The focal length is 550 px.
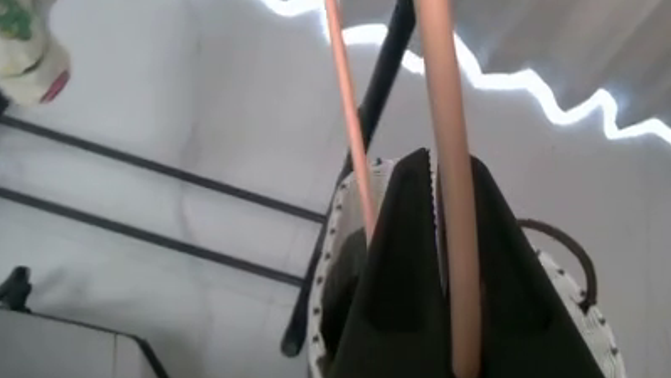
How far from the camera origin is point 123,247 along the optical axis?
3.544 feet

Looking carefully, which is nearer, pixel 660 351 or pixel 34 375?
pixel 34 375

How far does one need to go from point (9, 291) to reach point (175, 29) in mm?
652

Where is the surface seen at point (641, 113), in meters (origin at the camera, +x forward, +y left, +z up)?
(1.383, -0.824, 0.204)

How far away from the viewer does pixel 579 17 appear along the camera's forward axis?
120.3 cm

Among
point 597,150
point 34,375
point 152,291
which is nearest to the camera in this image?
point 34,375

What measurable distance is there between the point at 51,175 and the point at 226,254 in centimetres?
37.1

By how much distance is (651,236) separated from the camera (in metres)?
1.30

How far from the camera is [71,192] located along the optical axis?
1.11 m

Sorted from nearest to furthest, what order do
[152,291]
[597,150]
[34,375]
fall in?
[34,375], [152,291], [597,150]

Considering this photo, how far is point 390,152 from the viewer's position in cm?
125.8

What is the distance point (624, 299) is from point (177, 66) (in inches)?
46.07

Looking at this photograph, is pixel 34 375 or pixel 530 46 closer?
pixel 34 375

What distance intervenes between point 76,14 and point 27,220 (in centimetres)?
48.6

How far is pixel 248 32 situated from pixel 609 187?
97.7cm

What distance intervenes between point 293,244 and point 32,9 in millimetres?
720

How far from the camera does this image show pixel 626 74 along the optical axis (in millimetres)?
1298

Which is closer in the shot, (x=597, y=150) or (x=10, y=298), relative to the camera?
(x=10, y=298)

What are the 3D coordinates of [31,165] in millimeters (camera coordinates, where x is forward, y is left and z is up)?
(1115, 588, 47)

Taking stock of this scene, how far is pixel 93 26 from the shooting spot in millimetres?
1252

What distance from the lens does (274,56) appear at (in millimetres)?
1294

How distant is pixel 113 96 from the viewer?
1.20 meters

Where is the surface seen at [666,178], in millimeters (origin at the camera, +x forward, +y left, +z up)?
(1366, -884, 27)
